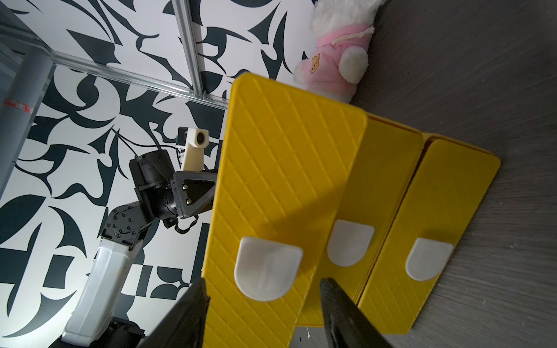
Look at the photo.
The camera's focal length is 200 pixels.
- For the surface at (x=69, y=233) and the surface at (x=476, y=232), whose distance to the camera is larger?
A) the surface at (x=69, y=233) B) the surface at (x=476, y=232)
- A
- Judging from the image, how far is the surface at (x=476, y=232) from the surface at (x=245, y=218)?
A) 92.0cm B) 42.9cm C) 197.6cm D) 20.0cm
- D
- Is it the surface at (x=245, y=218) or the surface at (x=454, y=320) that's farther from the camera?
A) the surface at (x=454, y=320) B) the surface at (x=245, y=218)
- A
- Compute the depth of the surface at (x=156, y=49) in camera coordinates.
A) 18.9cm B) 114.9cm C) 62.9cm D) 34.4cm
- C
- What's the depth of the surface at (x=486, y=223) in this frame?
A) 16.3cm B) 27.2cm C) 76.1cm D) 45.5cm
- A
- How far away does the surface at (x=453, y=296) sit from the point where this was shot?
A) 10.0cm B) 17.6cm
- B
